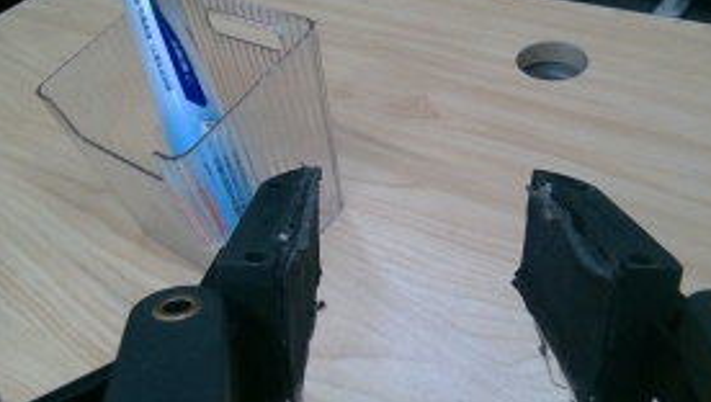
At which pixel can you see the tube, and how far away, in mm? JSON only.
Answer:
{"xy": [150, 9], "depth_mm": 255}

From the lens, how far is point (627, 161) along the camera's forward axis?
318mm

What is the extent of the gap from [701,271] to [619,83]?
155mm

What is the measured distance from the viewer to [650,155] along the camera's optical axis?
0.318 m

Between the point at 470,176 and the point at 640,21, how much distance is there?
20.8 centimetres

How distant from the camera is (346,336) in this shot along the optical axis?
269 mm

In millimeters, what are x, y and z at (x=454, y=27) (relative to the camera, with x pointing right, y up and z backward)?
(80, 139, -444)

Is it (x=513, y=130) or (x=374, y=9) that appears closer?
(x=513, y=130)

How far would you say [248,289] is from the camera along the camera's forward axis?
74mm

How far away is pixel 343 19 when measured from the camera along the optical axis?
0.478 metres

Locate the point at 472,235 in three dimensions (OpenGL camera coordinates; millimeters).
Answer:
(63, -19, -298)

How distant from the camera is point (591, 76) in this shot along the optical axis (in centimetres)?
37.7

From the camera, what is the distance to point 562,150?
0.331m

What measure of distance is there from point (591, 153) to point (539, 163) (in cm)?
3.1

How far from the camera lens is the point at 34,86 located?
0.480m

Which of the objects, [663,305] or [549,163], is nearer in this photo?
[663,305]

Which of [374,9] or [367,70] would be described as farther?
[374,9]

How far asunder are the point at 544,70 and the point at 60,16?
470 millimetres
